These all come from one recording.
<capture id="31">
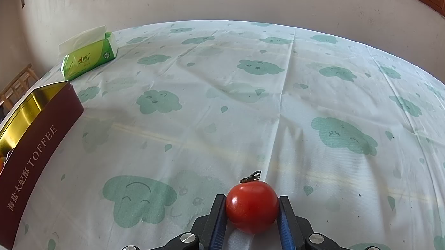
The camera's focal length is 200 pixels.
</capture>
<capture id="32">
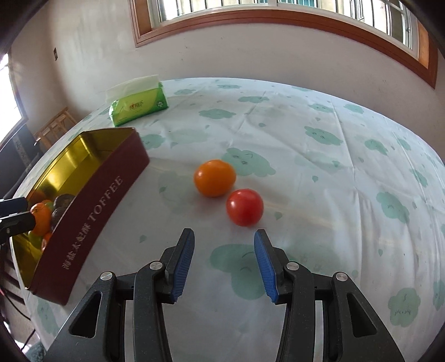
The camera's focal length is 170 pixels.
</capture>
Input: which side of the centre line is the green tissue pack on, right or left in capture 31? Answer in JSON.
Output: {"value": "left"}
